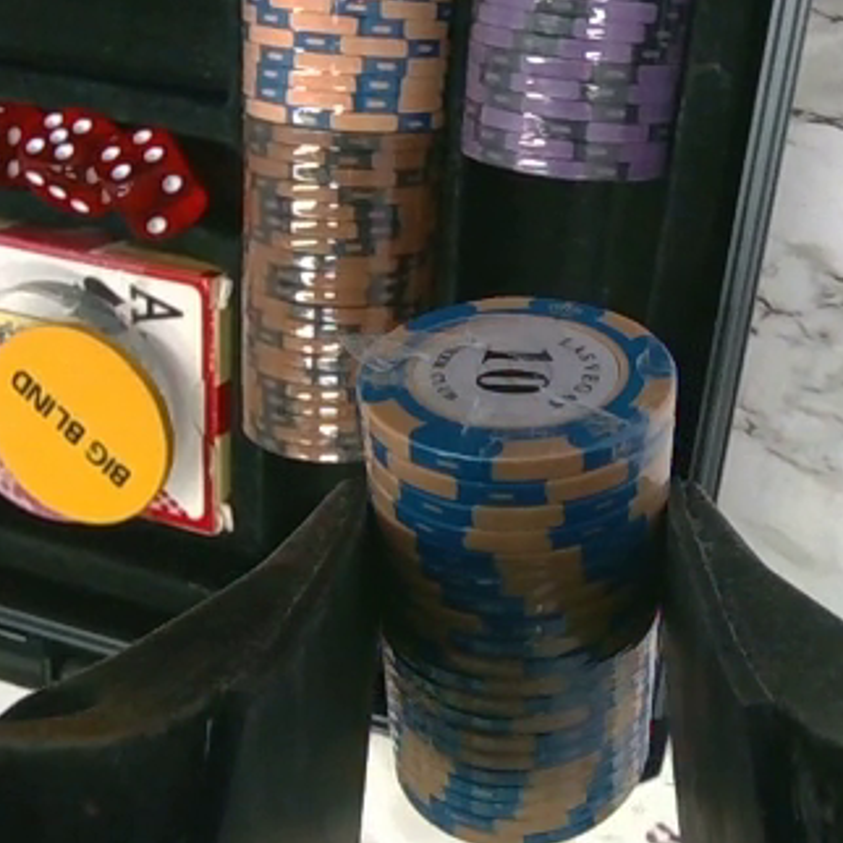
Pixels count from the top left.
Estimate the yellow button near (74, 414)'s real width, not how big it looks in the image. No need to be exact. The yellow button near (74, 414) is roughly 5 centimeters across.
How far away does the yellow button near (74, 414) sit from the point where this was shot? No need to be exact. The z-distance from the camera to the yellow button near (74, 414) is 23 centimeters.
